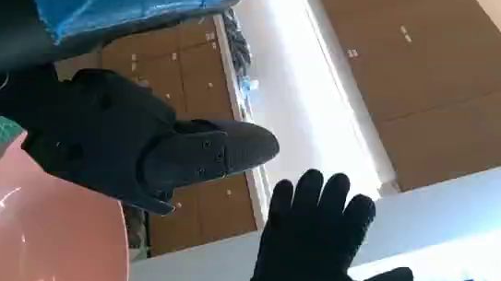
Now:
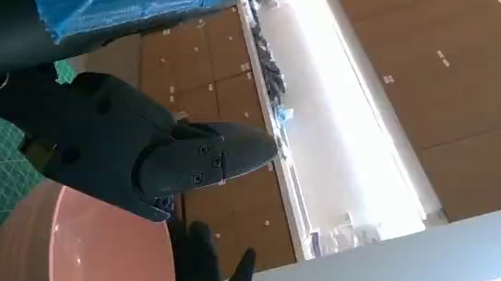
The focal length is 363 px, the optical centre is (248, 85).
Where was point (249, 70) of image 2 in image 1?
[214, 40]
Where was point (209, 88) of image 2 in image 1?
[173, 57]
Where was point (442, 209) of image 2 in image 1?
[396, 179]
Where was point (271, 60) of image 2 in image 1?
[238, 30]
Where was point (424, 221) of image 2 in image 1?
[379, 190]
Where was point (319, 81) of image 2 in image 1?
[285, 53]
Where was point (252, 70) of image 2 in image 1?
[217, 40]
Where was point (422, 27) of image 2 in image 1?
[387, 2]
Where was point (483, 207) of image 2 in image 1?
[434, 177]
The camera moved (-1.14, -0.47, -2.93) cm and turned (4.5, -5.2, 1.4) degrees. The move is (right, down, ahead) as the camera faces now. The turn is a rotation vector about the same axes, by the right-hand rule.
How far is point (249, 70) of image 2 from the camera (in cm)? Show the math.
Same point in image 1: (214, 40)
Lens distortion: small
Corrected for the turn = (214, 40) rotated by (-4.5, 5.2, -1.4) degrees = (246, 69)
Shift in x = 246 − 249 = -3 px, too small to triangulate
Estimated depth ≈ 242.1 cm
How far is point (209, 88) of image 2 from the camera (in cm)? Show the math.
Same point in image 1: (173, 57)
Lens distortion: small
Corrected for the turn = (173, 57) rotated by (-4.5, 5.2, -1.4) degrees = (207, 87)
Shift in x = 207 − 209 = -2 px, too small to triangulate
Estimated depth ≈ 239.2 cm
